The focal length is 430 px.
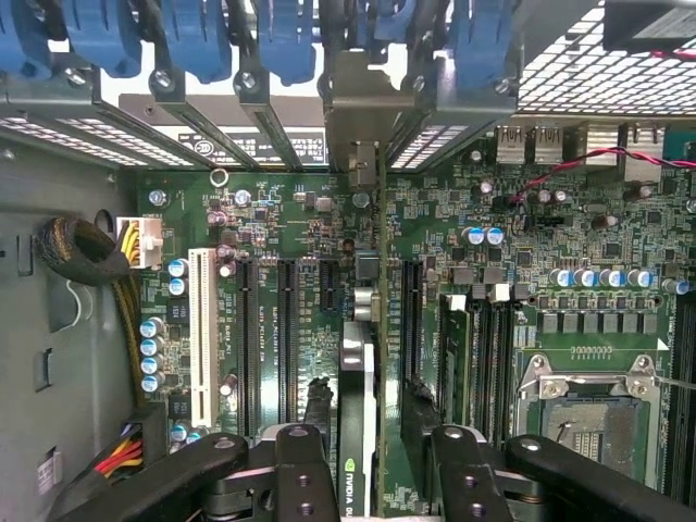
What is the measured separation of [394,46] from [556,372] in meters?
0.187

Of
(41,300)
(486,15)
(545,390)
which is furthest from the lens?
(545,390)

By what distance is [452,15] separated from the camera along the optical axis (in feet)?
0.304

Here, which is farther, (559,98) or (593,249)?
(593,249)

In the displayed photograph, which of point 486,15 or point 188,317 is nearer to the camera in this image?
point 486,15

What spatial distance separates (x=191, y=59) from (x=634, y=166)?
0.184 m

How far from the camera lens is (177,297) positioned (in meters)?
0.211

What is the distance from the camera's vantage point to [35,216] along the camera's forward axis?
15.0 cm

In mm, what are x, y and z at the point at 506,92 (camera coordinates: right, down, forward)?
(39, -42, 104)

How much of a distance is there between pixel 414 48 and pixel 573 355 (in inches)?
7.23

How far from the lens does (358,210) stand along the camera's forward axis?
0.213 metres

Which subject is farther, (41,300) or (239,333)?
(239,333)

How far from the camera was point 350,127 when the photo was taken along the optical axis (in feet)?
0.402

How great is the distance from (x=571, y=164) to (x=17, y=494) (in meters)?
0.236

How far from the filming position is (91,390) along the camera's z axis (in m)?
0.185

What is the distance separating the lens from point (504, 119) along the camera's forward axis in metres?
0.111

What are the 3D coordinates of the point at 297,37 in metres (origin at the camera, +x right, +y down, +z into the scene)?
(-0.010, -0.048, 0.090)

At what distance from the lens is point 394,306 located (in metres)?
0.214

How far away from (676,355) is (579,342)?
2.09 inches

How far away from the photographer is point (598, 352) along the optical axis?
0.220 metres

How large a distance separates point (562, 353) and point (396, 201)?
0.116 m

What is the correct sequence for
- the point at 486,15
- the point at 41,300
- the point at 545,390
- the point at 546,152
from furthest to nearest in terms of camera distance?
the point at 545,390
the point at 546,152
the point at 41,300
the point at 486,15

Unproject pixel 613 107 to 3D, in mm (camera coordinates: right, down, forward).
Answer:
(105, -63, 167)
